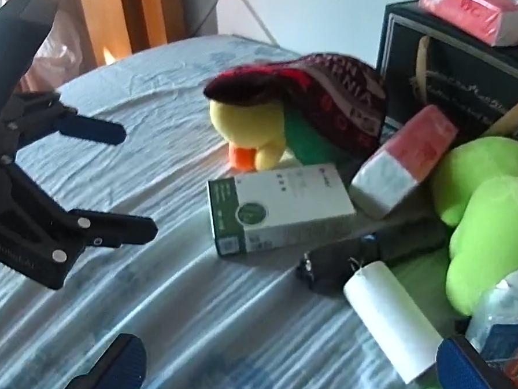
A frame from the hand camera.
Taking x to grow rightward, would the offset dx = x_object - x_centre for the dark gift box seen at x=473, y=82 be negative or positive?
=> positive
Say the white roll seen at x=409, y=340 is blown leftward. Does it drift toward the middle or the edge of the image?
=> the middle
